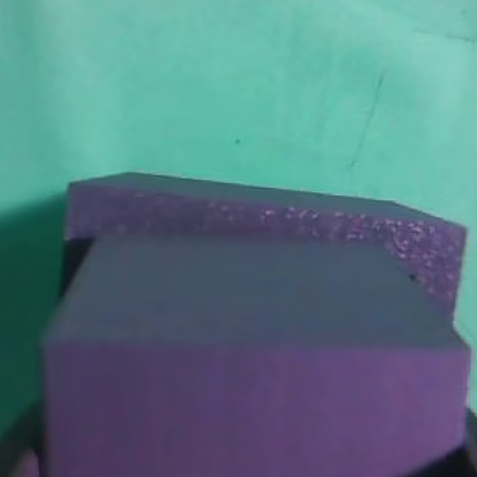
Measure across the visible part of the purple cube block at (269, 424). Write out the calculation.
Real size ≈ 5.3 cm
Edges: (47, 428), (463, 422)
Size in pixels = sqrt((463 - 47)^2 + (428 - 422)^2) = 416 px
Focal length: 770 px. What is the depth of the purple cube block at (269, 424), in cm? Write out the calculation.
Depth = focal length * real size / size in pixels = 770 * 5.3 / 416 = 9.8 cm
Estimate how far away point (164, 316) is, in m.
0.101
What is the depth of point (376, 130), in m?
0.233
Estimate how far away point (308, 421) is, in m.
0.097
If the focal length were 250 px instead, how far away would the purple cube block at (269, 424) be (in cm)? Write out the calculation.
Depth = focal length * real size / size in pixels = 250 * 5.3 / 416 = 3.2 cm
